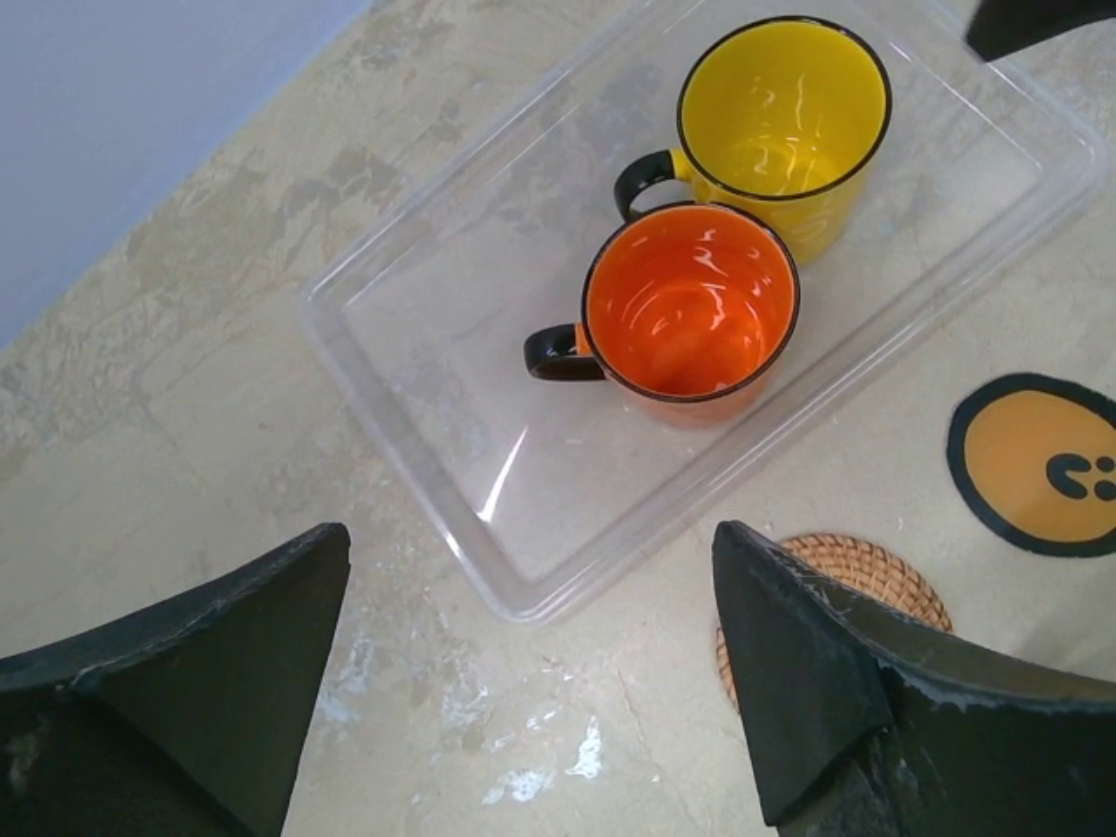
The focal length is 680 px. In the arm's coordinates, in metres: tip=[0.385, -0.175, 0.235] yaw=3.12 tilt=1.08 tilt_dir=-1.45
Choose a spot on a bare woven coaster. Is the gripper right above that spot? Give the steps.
Bare woven coaster: pixel (855, 562)
Spot straight below the gripper: (650, 564)
Error right in the image: about 0.099 m
Error up in the image: about 0.000 m
Image right, in the arm's axes = (cos(yaw), sin(yaw)) = (cos(3.12), sin(3.12)) = (-1.000, 0.022)
Image up, in the arm's axes = (-sin(yaw), cos(yaw)) = (-0.022, -1.000)
Move = error right * image right + error up * image up = 0.099 * (-1.000, 0.022) + 0.000 * (-0.022, -1.000) = (-0.099, 0.002) m
Target = tip + move = (0.385, -0.175) + (-0.099, 0.002) = (0.286, -0.173) m
Length of the move = sqrt((-0.099)^2 + 0.002^2) = 0.099 m
Lined up (within 0.02 m)? 0.099 >= 0.02, so no
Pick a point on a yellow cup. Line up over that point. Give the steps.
Yellow cup: pixel (785, 103)
Spot straight below the gripper: (650, 564)
Error right in the image: about 0.080 m
Error up in the image: about 0.222 m
Image right, in the arm's axes = (cos(yaw), sin(yaw)) = (cos(3.12), sin(3.12)) = (-1.000, 0.022)
Image up, in the arm's axes = (-sin(yaw), cos(yaw)) = (-0.022, -1.000)
Move = error right * image right + error up * image up = 0.080 * (-1.000, 0.022) + 0.222 * (-0.022, -1.000) = (-0.085, -0.220) m
Target = tip + move = (0.385, -0.175) + (-0.085, -0.220) = (0.300, -0.395) m
Length of the move = sqrt((-0.085)^2 + (-0.220)^2) = 0.236 m
Lined up already (within 0.02 m)? 0.236 >= 0.02, so no
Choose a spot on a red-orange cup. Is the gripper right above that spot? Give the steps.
Red-orange cup: pixel (691, 292)
Spot straight below the gripper: (650, 564)
Error right in the image: about 0.029 m
Error up in the image: about 0.134 m
Image right, in the arm's axes = (cos(yaw), sin(yaw)) = (cos(3.12), sin(3.12)) = (-1.000, 0.022)
Image up, in the arm's axes = (-sin(yaw), cos(yaw)) = (-0.022, -1.000)
Move = error right * image right + error up * image up = 0.029 * (-1.000, 0.022) + 0.134 * (-0.022, -1.000) = (-0.032, -0.133) m
Target = tip + move = (0.385, -0.175) + (-0.032, -0.133) = (0.353, -0.308) m
Length of the move = sqrt((-0.032)^2 + (-0.133)^2) = 0.137 m
Lined up (within 0.02 m)? 0.137 >= 0.02, so no
